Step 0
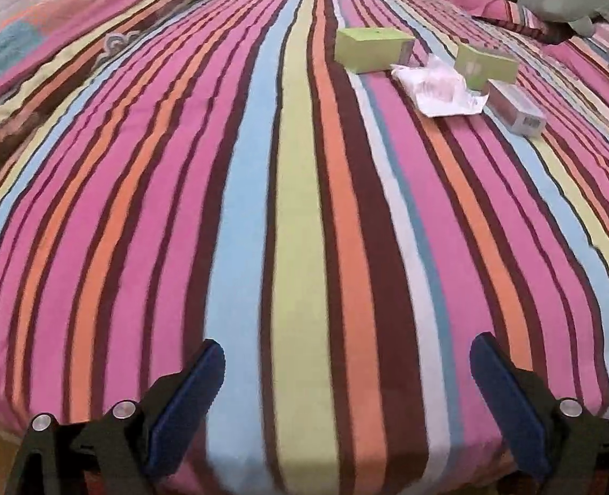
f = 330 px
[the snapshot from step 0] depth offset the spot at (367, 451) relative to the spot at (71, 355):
-22 mm.
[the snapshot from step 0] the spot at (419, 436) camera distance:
142 mm.
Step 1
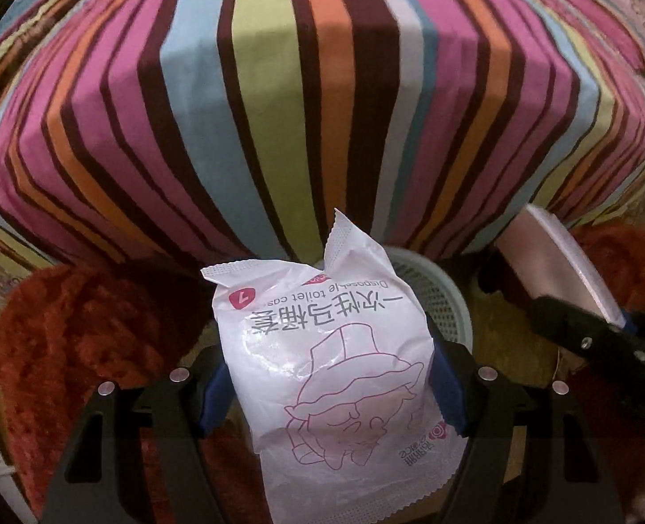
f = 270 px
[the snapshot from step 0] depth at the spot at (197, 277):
192 mm.
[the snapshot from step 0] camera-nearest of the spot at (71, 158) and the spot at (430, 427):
The spot at (430, 427).
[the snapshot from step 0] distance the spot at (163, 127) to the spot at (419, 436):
326 mm.
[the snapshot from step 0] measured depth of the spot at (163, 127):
290 mm.
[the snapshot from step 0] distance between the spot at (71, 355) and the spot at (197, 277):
102 mm.
